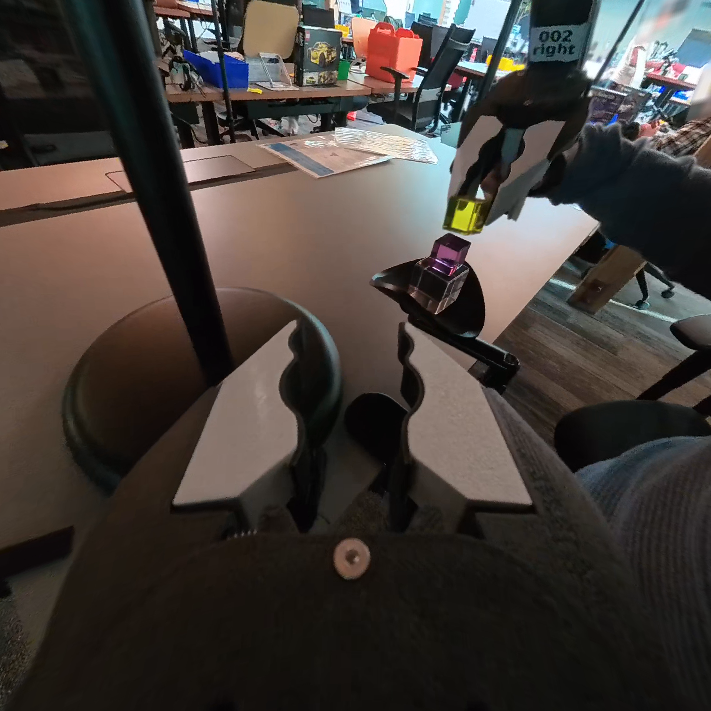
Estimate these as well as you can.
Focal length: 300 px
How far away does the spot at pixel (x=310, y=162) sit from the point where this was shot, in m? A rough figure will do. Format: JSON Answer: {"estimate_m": 0.7}
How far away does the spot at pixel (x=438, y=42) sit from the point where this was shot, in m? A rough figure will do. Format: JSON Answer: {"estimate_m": 3.1}
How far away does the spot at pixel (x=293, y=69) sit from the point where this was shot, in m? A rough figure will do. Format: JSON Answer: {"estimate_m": 1.9}
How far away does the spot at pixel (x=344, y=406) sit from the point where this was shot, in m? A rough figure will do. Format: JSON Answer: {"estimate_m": 0.3}
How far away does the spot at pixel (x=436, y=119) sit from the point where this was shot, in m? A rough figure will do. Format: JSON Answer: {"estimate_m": 2.7}
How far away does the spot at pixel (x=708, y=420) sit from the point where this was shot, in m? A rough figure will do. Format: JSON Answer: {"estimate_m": 1.3}
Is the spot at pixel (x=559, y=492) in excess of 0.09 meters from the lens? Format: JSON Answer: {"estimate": false}
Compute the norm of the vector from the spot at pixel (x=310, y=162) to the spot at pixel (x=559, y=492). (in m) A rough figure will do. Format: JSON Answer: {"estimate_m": 0.8}
